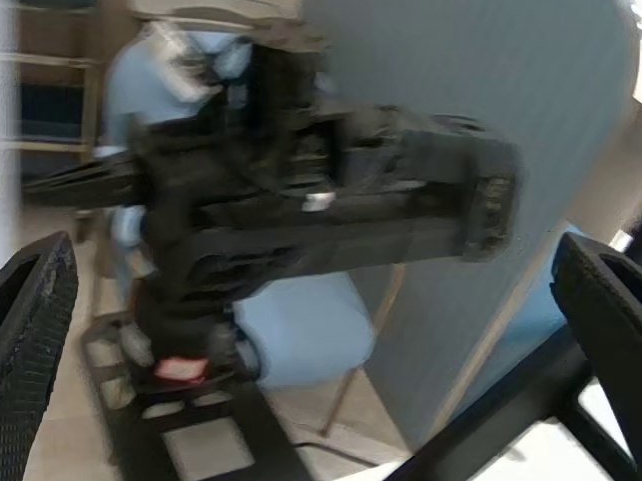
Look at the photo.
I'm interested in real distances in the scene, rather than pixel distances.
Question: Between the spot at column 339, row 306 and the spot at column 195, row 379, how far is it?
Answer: About 83.9 centimeters.

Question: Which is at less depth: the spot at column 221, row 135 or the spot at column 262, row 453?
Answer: The spot at column 221, row 135.

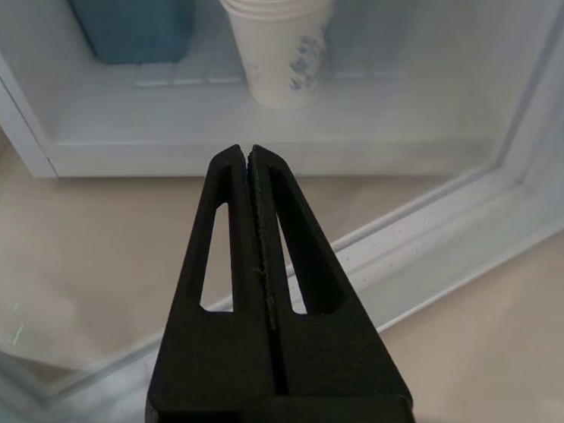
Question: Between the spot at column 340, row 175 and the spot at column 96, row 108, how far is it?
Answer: About 19.4 centimeters.

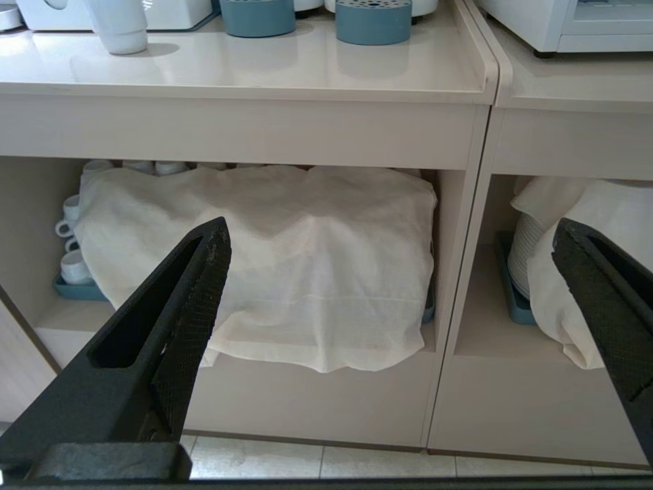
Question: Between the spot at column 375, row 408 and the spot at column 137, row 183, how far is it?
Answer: About 69.3 centimeters.

